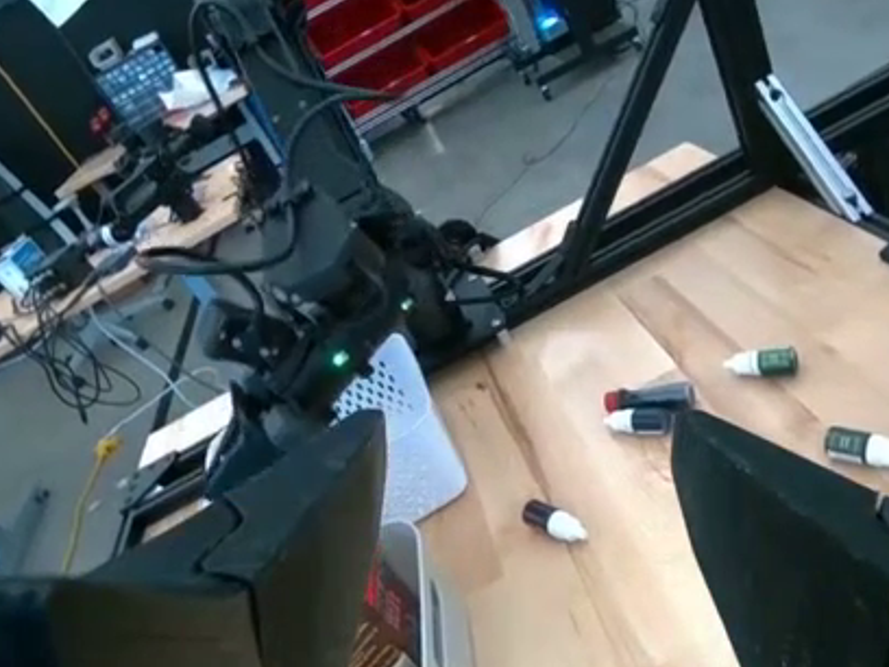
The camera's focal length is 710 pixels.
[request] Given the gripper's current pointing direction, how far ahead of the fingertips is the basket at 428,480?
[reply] 0.350 m
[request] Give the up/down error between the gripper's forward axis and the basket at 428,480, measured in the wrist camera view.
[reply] 0.228 m down
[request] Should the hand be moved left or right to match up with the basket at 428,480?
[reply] left
